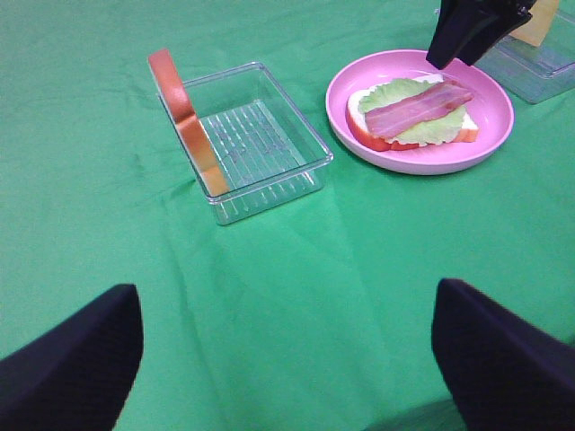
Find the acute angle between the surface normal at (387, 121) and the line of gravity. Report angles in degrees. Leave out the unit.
17
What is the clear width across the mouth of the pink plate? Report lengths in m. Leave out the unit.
0.193
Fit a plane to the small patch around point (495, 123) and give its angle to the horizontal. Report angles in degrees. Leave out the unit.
40
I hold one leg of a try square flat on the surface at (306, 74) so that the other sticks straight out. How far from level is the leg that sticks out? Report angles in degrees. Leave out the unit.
90
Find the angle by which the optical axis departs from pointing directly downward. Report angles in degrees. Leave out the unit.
38
